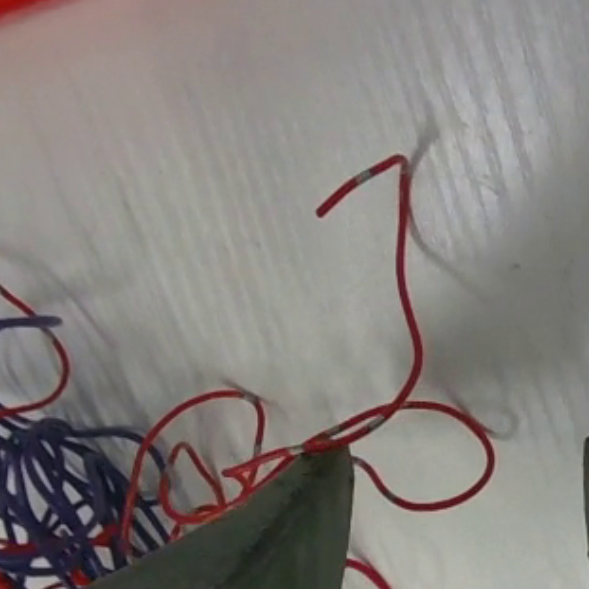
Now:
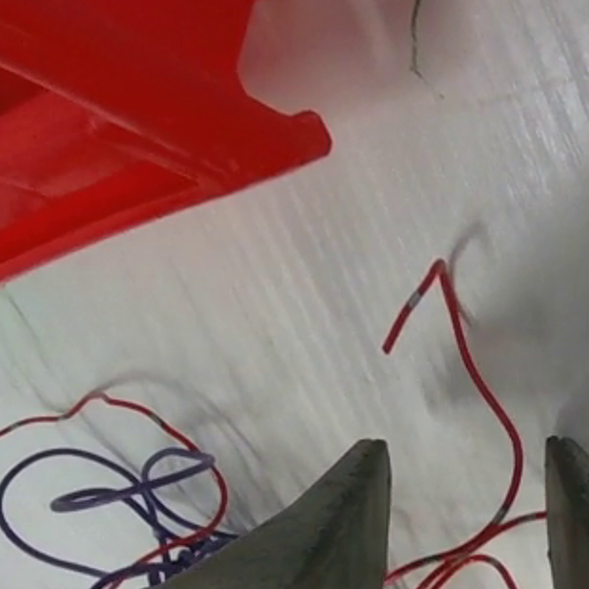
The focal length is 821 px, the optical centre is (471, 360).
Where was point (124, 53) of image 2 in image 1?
out of view
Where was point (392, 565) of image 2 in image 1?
[240, 452]
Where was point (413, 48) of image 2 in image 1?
out of view
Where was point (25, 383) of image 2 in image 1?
out of view
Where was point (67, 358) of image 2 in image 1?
out of view
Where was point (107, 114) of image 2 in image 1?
out of view
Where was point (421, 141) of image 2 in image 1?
out of view
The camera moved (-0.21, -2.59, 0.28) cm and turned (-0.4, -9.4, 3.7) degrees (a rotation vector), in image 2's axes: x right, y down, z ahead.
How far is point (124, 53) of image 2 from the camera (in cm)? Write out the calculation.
Match in image 1: out of view, so can't triangulate
Estimated depth ≈ 8.6 cm
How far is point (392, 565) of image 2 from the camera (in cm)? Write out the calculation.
Match in image 1: (240, 452)
Lens distortion: small
With the camera's turn undone = (240, 452) rotated by (0.4, 9.4, -3.7) degrees = (386, 453)
Parallax in y = 453 - 565 = -112 px
Pixels from centre = 453 - 360 = 93 px
Depth = (focal length * move down - pixels from centre * move ahead) / parallax = (821 * (-2.59) - 93 * 0.28) / (-112) = (-2126.39 - 26.04) / (-112) = -2152.43 / (-112) = 19.2 cm
